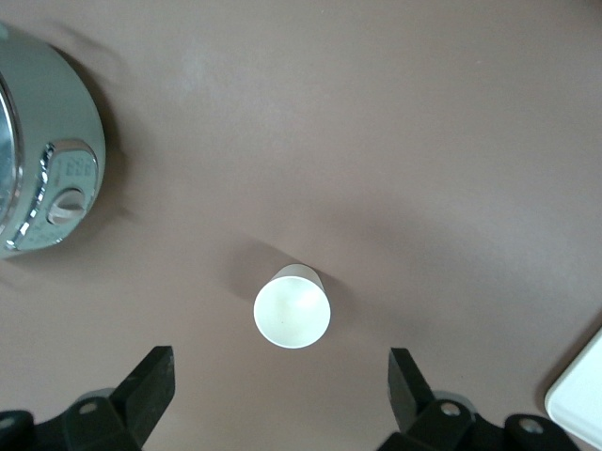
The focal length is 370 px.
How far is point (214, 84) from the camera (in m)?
0.404
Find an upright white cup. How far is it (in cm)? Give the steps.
Pixel: (293, 306)
Edges: (265, 338), (321, 282)
Span in the image = √((321 - 265)² + (338 - 282)²) = 79 px
Physical span ≈ 8.0 cm
Distance = focal length · physical span / span in the image = 370 · 8.0 / 79 = 37.5 cm
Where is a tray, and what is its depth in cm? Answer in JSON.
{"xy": [578, 395], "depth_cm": 44.3}
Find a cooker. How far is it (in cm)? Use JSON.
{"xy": [46, 178], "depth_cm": 31.9}
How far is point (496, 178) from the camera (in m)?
0.409
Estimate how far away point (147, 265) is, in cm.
44.8
